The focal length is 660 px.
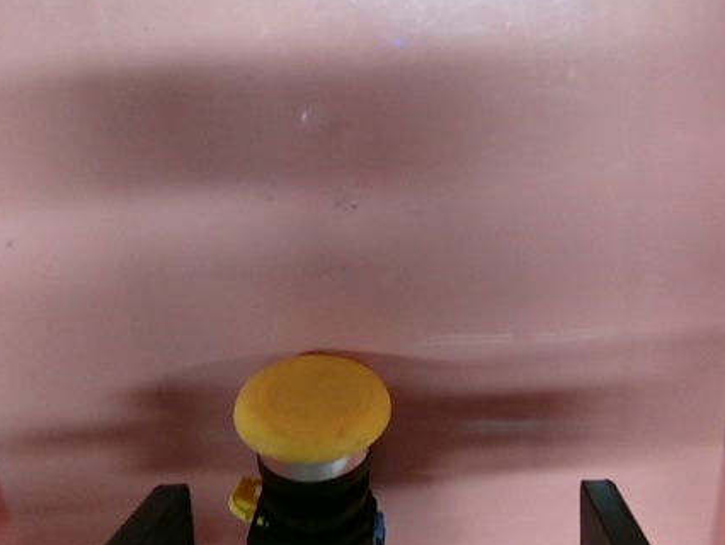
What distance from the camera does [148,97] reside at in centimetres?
16.8

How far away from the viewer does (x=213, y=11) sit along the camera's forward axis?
15.8cm

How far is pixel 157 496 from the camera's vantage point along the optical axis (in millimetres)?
148

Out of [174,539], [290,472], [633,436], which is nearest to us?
[174,539]

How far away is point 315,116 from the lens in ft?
0.541

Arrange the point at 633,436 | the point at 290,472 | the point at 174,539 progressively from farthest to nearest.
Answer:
the point at 633,436, the point at 290,472, the point at 174,539

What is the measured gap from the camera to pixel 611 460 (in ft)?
0.633

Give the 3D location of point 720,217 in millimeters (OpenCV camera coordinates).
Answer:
(93, -14, 162)

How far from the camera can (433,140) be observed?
164 mm

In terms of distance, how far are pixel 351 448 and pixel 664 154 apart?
0.352 ft

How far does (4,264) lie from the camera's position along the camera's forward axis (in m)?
0.188

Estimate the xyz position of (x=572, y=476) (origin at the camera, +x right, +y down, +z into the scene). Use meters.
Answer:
(0.064, 0.062, 0.196)

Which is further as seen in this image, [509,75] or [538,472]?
[538,472]

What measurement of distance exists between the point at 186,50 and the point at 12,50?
0.138ft

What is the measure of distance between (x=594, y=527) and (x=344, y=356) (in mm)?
83

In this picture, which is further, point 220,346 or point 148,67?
point 220,346

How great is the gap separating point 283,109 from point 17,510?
0.507 feet

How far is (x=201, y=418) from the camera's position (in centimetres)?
20.1

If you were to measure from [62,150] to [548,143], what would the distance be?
12.4 cm

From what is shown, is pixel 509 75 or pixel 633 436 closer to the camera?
pixel 509 75

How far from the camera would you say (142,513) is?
14.1 cm

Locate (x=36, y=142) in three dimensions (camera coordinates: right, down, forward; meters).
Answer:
(-0.082, -0.033, 0.174)
